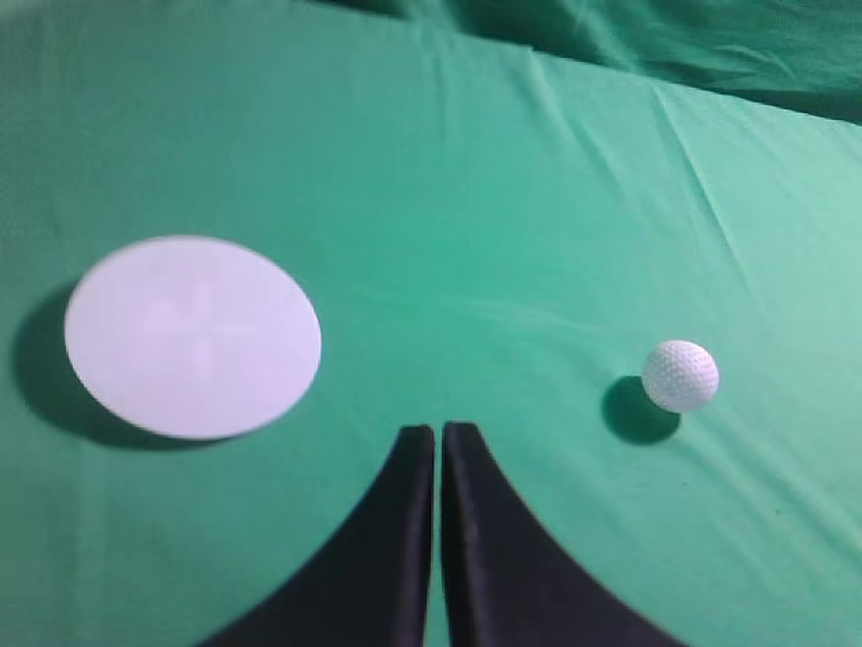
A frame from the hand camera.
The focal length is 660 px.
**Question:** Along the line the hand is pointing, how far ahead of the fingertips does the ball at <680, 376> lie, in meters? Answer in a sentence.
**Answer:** Measured along the approach axis, the fingertips are short of the ball at <680, 376> by 0.216 meters.

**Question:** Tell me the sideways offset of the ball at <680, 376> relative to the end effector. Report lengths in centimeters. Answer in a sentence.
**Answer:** Measured sideways from the fingers, the position of the ball at <680, 376> is 12.9 centimeters right.

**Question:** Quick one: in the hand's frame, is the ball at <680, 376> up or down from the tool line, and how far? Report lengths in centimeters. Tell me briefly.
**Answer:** Move the gripper 9.2 centimeters down.

